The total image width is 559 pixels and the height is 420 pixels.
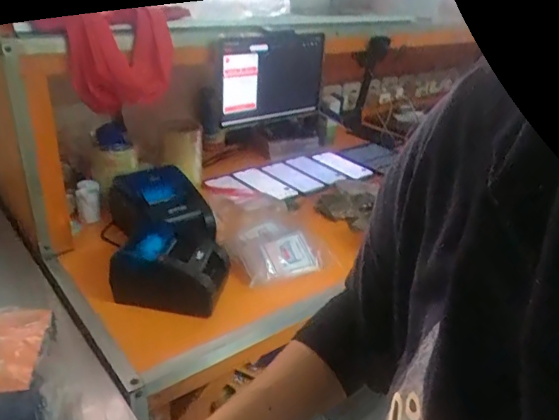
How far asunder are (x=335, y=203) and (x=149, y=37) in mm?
510

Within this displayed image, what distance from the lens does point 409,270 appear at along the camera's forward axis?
293mm

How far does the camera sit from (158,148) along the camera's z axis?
3.691 feet

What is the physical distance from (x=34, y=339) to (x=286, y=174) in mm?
795

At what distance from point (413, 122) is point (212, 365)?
1.290m

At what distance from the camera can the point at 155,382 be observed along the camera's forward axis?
0.615m

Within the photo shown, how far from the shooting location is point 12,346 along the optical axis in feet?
1.558

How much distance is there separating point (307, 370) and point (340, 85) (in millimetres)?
1244

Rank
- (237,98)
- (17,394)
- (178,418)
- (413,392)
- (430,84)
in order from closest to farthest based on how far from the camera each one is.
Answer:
1. (413,392)
2. (17,394)
3. (178,418)
4. (237,98)
5. (430,84)

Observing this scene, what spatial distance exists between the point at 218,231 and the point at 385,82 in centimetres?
97.0

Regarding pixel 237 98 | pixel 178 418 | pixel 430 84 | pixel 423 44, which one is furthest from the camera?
pixel 430 84

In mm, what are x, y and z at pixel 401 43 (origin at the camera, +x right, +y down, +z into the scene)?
(282, -383, 1145)

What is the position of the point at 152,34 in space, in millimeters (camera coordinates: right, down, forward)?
(-199, -275, 781)

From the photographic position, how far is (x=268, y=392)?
0.390 metres

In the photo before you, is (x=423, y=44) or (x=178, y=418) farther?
(x=423, y=44)

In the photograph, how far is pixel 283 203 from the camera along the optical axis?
41.32 inches

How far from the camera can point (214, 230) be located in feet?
2.913

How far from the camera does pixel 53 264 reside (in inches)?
33.15

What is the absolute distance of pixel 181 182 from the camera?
0.931 meters

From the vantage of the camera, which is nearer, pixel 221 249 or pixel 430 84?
pixel 221 249

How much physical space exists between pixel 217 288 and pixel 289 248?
15.1 cm

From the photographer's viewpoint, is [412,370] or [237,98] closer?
[412,370]

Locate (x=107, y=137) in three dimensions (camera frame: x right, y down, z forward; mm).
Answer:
(-373, -157, 1078)
